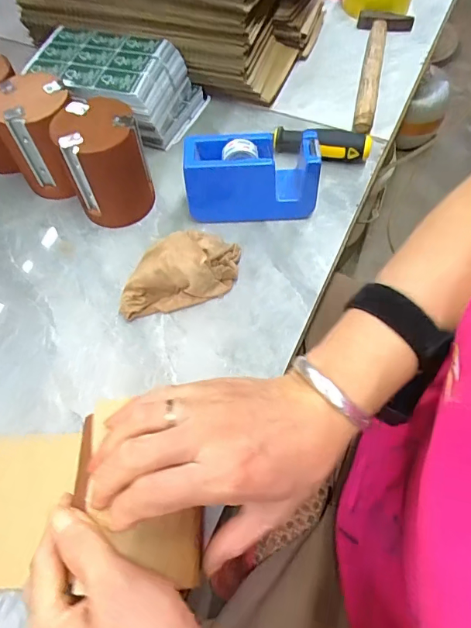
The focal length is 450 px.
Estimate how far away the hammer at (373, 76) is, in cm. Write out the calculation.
Edge pixels: (385, 11), (368, 133)
Actual size across the view ≈ 15.9 cm
Size in pixels = √((385 - 368)² + (133 - 11)²) = 123 px
Distance = focal length × actual size / size in pixels = 450 × 15.9 / 123 = 58.2 cm
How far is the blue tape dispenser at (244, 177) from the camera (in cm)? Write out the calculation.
Edge pixels: (183, 178), (321, 172)
Actual size across the view ≈ 13.7 cm
Size in pixels = √((321 - 183)² + (178 - 172)²) = 138 px
Distance = focal length × actual size / size in pixels = 450 × 13.7 / 138 = 44.7 cm
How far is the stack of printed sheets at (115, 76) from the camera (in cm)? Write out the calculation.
Edge pixels: (53, 32), (197, 118)
Actual size across the view ≈ 19.7 cm
Size in pixels = √((197 - 53)² + (118 - 32)²) = 168 px
Distance = focal length × actual size / size in pixels = 450 × 19.7 / 168 = 52.8 cm
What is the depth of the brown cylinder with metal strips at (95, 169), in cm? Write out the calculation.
Edge pixels: (89, 99), (127, 226)
Actual size across the view ≈ 13.2 cm
Size in pixels = √((127 - 89)² + (226 - 99)²) = 133 px
Distance = focal length × actual size / size in pixels = 450 × 13.2 / 133 = 44.7 cm
